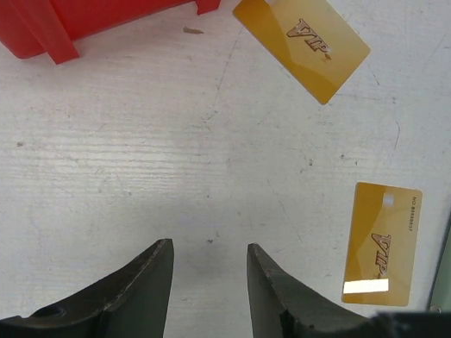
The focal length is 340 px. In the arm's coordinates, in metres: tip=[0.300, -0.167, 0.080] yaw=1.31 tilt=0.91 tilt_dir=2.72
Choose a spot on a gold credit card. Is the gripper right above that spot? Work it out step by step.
Gold credit card: at (387, 211)
Where the gripper would land: (191, 238)
Offset right in the image ≈ 0.139 m
Offset up in the image ≈ 0.018 m
Image right, in the arm's axes = (cos(yaw), sin(yaw)) = (cos(1.31), sin(1.31)) = (0.258, 0.966)
Image up, in the arm's axes = (-sin(yaw), cos(yaw)) = (-0.966, 0.258)
Move = offset right × image right + offset up × image up = 0.139 × (0.258, 0.966) + 0.018 × (-0.966, 0.258) = (0.018, 0.139) m
New position = tip + move = (0.300, -0.167) + (0.018, 0.139) = (0.318, -0.028) m
Distance to move = √(0.018² + 0.139²) = 0.140 m
Lined up (within 0.02 m)? 0.140 ≥ 0.02, so no
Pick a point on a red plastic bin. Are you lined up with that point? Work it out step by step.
Red plastic bin: at (33, 28)
Where the gripper would land: (191, 238)
Offset right in the image ≈ -0.078 m
Offset up in the image ≈ 0.097 m
Image right, in the arm's axes = (cos(yaw), sin(yaw)) = (cos(1.31), sin(1.31)) = (0.258, 0.966)
Image up, in the arm's axes = (-sin(yaw), cos(yaw)) = (-0.966, 0.258)
Move = offset right × image right + offset up × image up = -0.078 × (0.258, 0.966) + 0.097 × (-0.966, 0.258) = (-0.114, -0.050) m
New position = tip + move = (0.300, -0.167) + (-0.114, -0.050) = (0.186, -0.217) m
Distance to move = √((-0.114)² + (-0.050)²) = 0.124 m
Lined up (within 0.02 m)? 0.124 ≥ 0.02, so no
